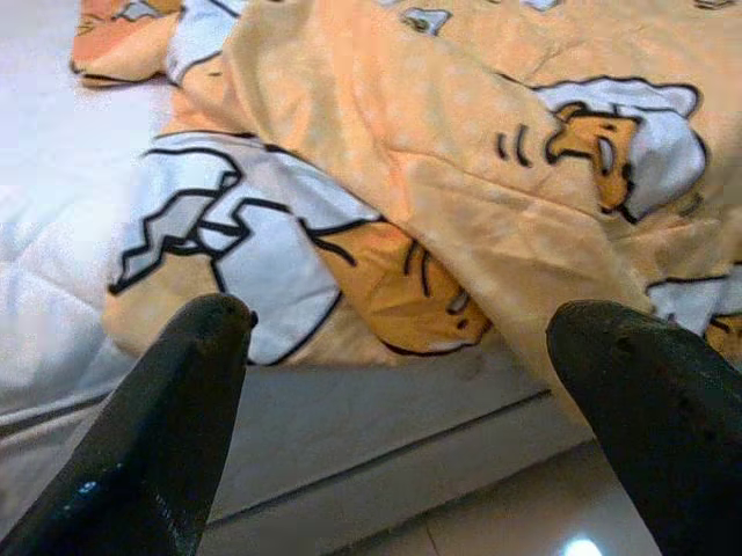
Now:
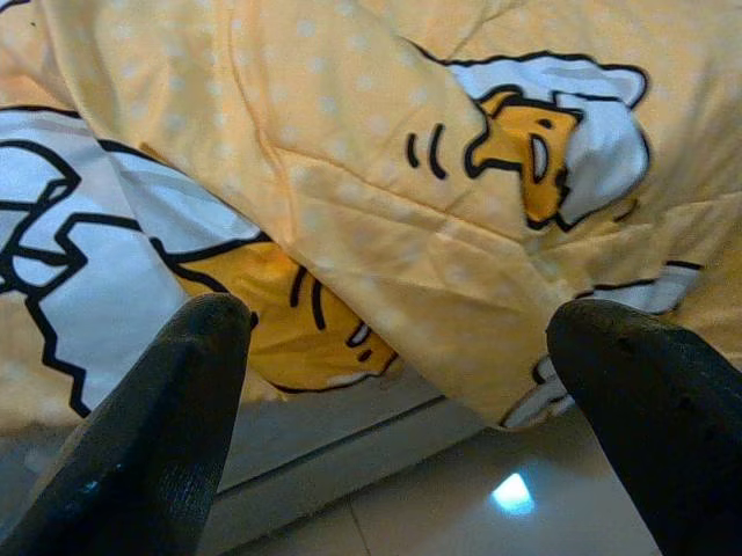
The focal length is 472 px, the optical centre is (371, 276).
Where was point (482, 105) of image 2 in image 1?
[555, 114]
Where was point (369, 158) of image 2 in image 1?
[466, 152]
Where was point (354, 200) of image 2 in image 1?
[455, 185]
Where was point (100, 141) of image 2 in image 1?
[265, 146]
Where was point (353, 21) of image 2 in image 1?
[447, 56]
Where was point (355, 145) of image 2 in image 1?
[455, 143]
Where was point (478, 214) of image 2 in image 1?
[558, 194]
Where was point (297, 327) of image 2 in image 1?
[408, 292]
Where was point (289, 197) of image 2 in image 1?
[404, 185]
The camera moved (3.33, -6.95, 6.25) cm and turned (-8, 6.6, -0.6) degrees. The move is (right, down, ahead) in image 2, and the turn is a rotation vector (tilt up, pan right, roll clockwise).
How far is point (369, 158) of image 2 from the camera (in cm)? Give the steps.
Match in image 1: (466, 152)
Lens distortion: small
Corrected for the turn = (466, 152) rotated by (8, -6.6, 0.6) degrees = (415, 82)
Disparity in y = 82 - 158 = -76 px
Pixels from centre = 82 - 276 = -194 px
Depth = (focal length · move down - pixels from centre · move ahead) / disparity = (472 · (-6.95) - (-194) · 6.25) / (-76) = (-3280.4 - (-1212.5)) / (-76) = -2067.9 / (-76) = 27.2 cm
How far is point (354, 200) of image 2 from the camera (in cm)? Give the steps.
Match in image 1: (455, 185)
Lens distortion: small
Corrected for the turn = (455, 185) rotated by (8, -6.6, 0.6) degrees = (403, 117)
Disparity in y = 117 - 200 = -83 px
Pixels from centre = 117 - 276 = -159 px
Depth = (focal length · move down - pixels from centre · move ahead) / disparity = (472 · (-6.95) - (-159) · 6.25) / (-83) = (-3280.4 - (-993.75)) / (-83) = -2286.65 / (-83) = 27.6 cm
